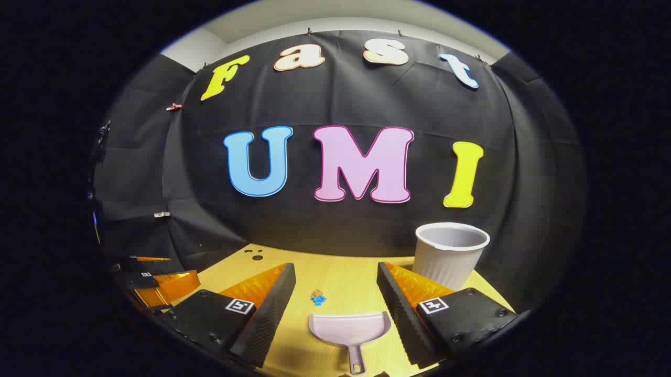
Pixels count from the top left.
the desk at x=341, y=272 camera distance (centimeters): 58
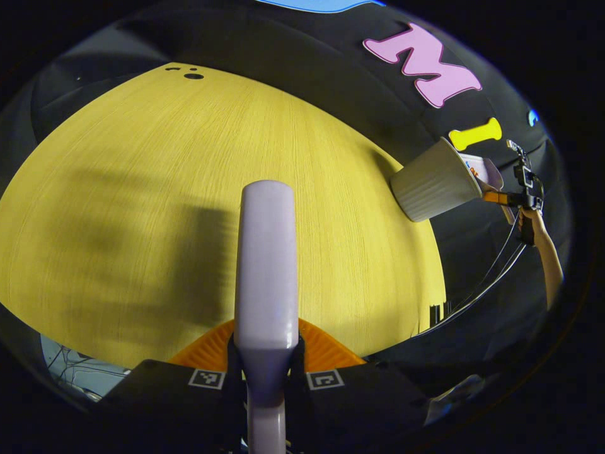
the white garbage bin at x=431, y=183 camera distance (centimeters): 43
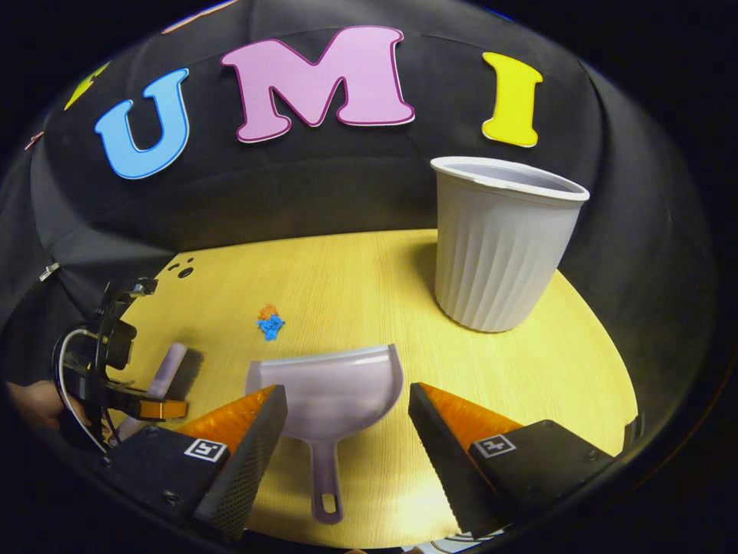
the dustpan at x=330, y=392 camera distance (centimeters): 27
